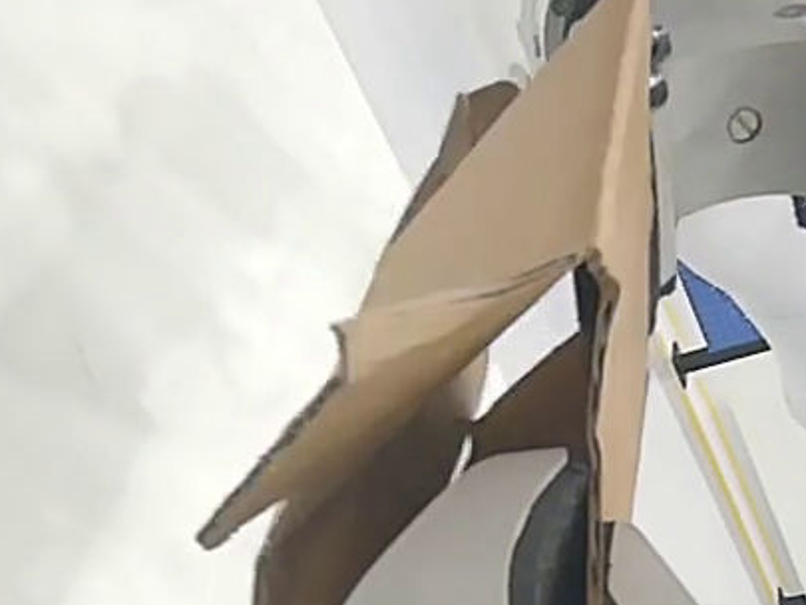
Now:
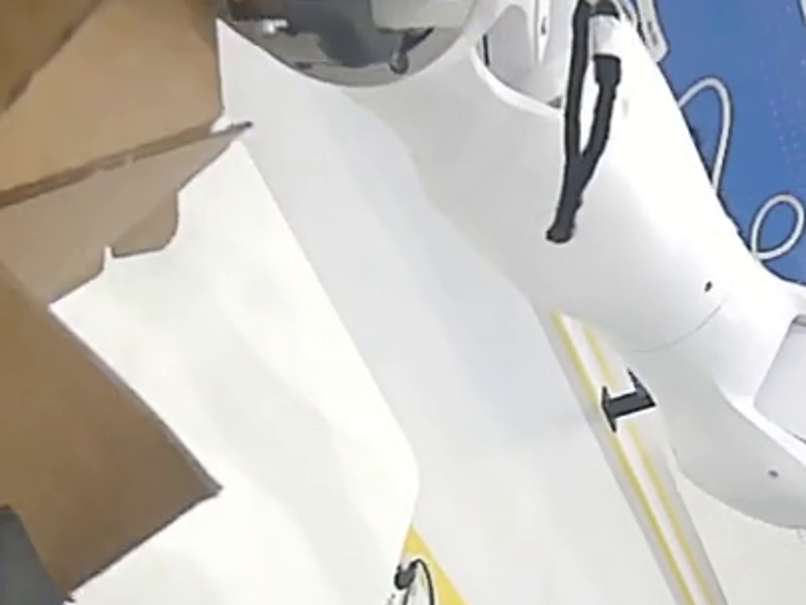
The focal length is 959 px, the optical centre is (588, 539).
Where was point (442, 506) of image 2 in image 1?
hidden
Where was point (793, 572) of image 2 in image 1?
out of view
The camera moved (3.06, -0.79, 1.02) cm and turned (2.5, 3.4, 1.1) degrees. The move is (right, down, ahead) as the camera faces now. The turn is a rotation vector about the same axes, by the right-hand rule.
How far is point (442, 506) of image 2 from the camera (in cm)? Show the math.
Match in image 1: hidden, so can't triangulate
Depth ~ 218.0 cm
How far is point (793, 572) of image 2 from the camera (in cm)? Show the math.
Match in image 1: out of view, so can't triangulate
Depth ~ 393.9 cm
